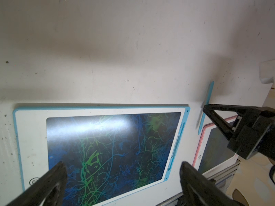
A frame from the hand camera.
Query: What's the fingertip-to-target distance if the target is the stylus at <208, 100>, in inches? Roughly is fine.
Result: 11 inches
